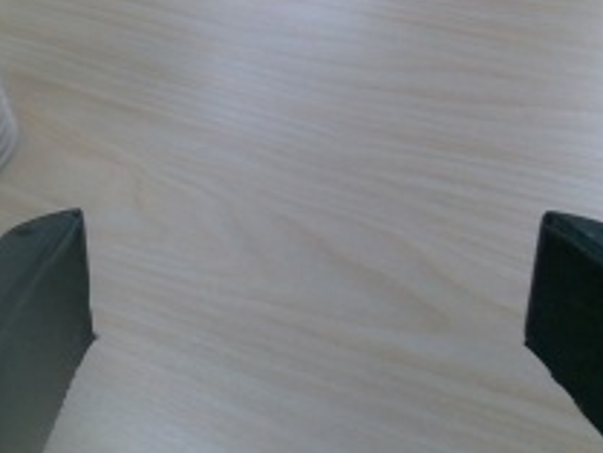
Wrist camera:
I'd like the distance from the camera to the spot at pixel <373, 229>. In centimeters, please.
About 21.2 cm.
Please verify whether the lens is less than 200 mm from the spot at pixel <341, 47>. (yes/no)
No.
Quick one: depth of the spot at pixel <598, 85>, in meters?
About 0.269 m.
